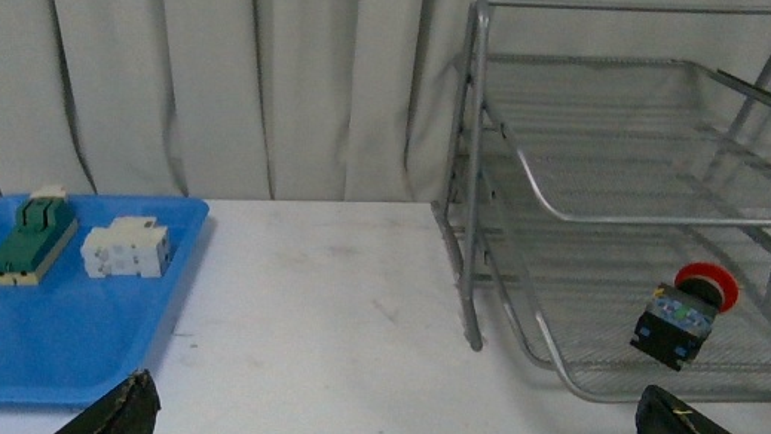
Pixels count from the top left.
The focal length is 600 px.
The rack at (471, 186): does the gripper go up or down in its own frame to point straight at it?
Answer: In gripper coordinates, pointing straight at the rack at (471, 186) requires the gripper to move down.
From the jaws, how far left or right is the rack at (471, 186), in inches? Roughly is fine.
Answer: 4 inches to the right, more or less.
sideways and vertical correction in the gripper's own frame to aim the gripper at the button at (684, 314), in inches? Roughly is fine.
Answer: Go 8 inches to the right and 6 inches down.
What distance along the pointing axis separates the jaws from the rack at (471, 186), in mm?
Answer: It's 399 millimeters.
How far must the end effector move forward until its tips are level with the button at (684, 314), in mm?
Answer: Roughly 216 millimeters.
